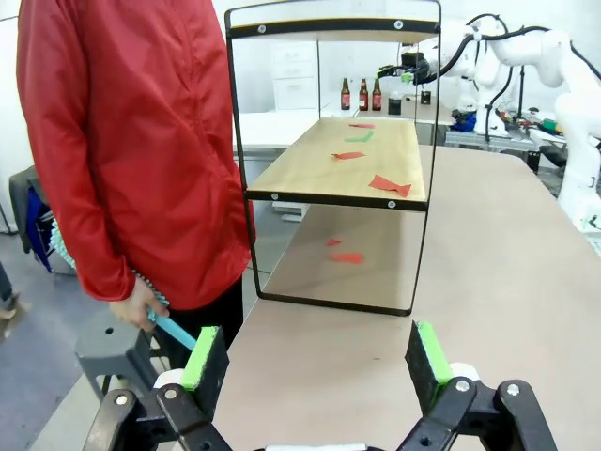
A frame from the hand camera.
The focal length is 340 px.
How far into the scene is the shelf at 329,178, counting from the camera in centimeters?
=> 39.2
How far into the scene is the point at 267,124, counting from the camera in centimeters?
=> 141.6
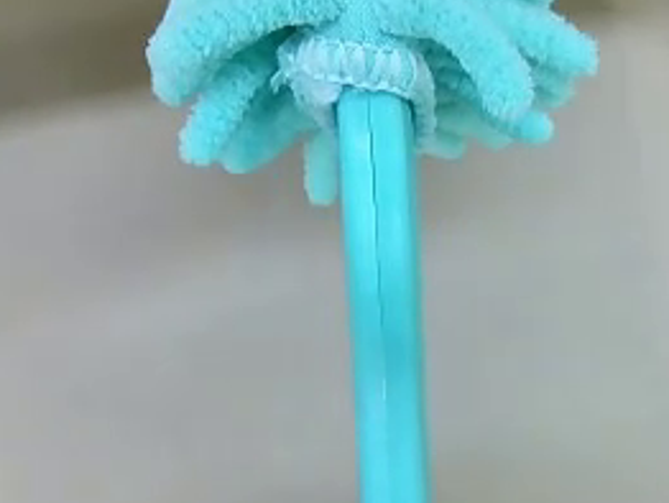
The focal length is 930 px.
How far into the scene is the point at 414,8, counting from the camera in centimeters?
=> 11.9
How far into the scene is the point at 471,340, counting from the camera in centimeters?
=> 33.5
